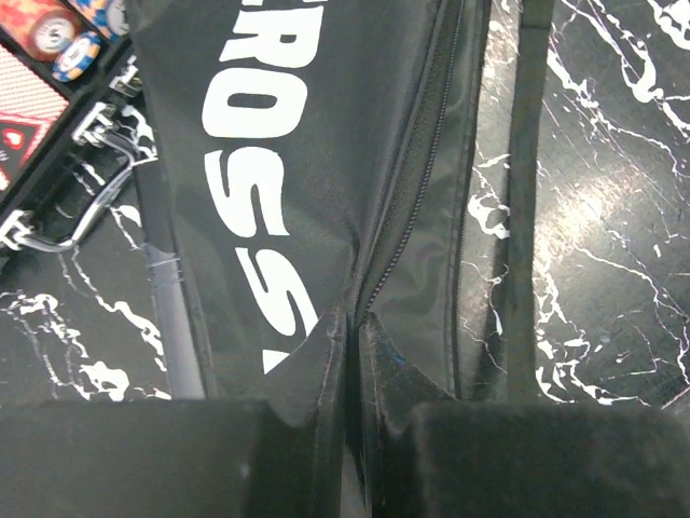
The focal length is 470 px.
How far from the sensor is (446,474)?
0.030m

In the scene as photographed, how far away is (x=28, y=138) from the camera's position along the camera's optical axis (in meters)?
0.330

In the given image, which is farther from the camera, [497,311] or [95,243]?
[95,243]

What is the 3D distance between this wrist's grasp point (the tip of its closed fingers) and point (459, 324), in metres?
0.199

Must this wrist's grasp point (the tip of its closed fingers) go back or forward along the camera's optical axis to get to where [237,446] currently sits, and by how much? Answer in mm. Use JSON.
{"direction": "back", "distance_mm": 117}

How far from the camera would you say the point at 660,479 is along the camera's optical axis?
0.029 meters

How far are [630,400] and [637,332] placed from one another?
1.96 inches

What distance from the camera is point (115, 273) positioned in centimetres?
35.8

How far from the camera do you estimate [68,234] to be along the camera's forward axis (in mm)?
350

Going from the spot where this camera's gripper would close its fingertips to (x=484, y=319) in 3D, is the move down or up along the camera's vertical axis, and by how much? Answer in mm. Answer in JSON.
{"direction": "down", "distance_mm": 24}

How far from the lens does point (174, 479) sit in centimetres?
3.0

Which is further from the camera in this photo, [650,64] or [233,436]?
[650,64]

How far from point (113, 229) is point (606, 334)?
36.5cm

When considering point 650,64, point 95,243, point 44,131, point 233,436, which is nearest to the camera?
point 233,436

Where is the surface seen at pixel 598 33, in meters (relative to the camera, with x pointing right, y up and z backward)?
(0.166, 0.147, -0.299)

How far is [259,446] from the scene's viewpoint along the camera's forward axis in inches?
1.40

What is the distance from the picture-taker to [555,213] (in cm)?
31.5

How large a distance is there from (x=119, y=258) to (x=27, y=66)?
141mm

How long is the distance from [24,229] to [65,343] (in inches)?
3.84

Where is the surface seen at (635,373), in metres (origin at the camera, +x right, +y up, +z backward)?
(0.205, -0.081, -0.320)

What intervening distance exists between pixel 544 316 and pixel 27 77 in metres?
0.390

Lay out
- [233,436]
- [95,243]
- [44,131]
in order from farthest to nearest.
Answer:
1. [95,243]
2. [44,131]
3. [233,436]

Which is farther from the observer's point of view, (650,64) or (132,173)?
(132,173)

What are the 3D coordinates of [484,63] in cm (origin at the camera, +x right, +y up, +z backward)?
(9.3, 13.0, -30.9)

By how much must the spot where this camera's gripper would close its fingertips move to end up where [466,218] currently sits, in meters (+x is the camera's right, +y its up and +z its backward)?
(0.082, 0.047, -0.173)

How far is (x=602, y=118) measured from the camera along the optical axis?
0.305 m

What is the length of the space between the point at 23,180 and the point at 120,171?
6.0cm
